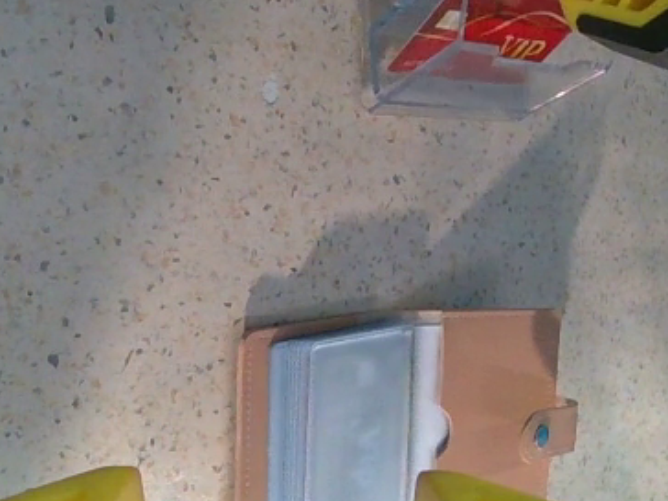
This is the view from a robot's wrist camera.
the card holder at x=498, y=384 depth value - 32.2 centimeters
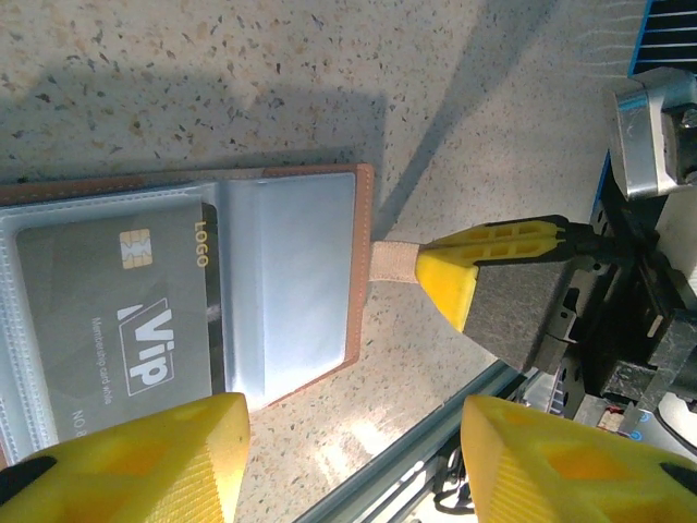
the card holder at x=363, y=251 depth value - 20.9 centimeters
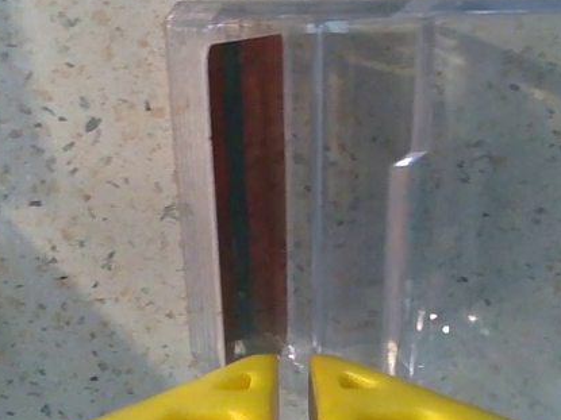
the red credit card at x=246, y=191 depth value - 14.1 centimeters
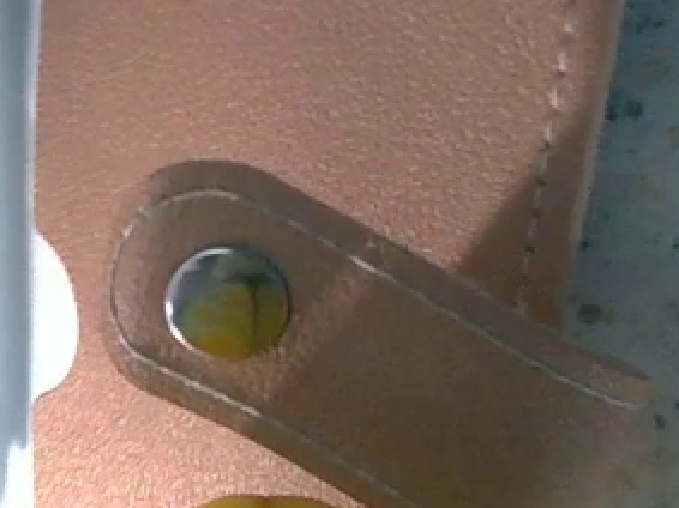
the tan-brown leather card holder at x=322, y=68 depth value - 8.3 centimeters
